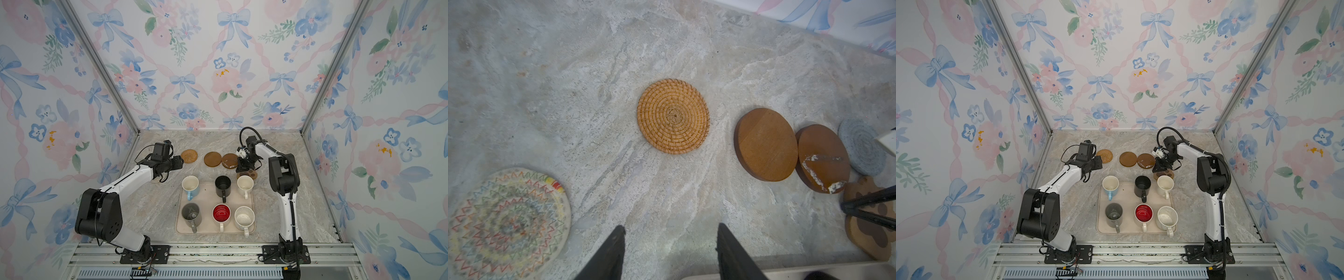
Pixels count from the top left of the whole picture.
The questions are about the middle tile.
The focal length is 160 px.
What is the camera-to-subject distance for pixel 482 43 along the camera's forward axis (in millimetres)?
194

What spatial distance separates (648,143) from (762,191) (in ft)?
0.601

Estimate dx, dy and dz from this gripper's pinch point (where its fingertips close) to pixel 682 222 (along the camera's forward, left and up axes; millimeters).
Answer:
(108, -19, -43)

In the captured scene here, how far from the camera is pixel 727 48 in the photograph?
0.279 metres

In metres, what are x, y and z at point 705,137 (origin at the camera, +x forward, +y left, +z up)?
(0.235, -0.056, 0.008)

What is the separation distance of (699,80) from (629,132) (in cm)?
13.7

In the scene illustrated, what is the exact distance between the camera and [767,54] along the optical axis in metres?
0.298

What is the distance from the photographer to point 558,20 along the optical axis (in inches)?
8.72

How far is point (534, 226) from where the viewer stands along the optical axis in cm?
16.5

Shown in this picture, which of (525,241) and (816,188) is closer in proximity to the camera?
(525,241)

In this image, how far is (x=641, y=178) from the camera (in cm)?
20.2

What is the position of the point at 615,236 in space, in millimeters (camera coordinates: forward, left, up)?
(83, 28, -46)

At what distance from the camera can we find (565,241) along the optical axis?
0.172 metres

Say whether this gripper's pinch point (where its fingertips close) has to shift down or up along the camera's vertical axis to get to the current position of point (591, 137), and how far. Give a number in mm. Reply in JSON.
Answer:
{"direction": "up", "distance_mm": 58}

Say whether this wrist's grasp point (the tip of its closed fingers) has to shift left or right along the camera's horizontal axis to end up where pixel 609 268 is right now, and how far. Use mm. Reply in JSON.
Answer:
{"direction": "left", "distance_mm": 26}

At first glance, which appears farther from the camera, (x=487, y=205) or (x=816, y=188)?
(x=816, y=188)

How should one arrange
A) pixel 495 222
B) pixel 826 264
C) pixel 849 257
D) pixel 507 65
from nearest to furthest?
1. pixel 495 222
2. pixel 507 65
3. pixel 826 264
4. pixel 849 257

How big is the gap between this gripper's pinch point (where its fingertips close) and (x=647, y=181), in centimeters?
11.2

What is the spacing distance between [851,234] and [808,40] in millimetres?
349

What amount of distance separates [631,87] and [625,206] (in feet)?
0.495

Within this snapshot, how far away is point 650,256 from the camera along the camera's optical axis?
0.611 ft

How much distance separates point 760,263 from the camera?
0.694ft

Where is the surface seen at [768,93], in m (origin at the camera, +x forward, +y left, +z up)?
(0.279, -0.178, 0.084)

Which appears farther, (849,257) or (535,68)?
(849,257)

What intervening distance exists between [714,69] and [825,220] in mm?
288

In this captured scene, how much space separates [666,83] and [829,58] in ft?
1.227

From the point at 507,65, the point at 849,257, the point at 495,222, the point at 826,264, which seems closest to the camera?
the point at 495,222
